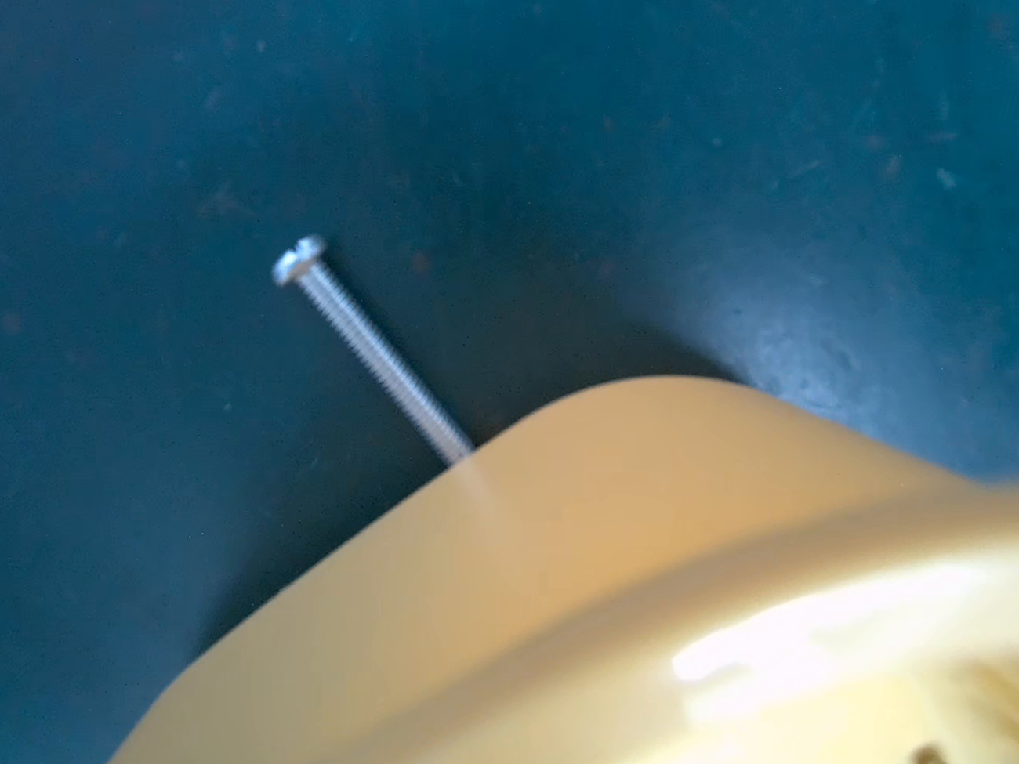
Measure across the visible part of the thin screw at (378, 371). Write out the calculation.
Physical span: about 4.1 cm
Opposite edges: (290, 249), (445, 462)
Span in the image = sqrt((445 - 290)^2 + (462 - 249)^2) = 263 px
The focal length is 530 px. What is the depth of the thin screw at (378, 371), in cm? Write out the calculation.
Distance = focal length * physical span / span in the image = 530 * 4.1 / 263 = 8.3 cm
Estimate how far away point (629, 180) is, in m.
0.080
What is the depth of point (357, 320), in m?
0.084
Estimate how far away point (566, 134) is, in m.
0.079
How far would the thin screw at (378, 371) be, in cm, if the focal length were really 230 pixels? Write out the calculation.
Distance = focal length * physical span / span in the image = 230 * 4.1 / 263 = 3.6 cm
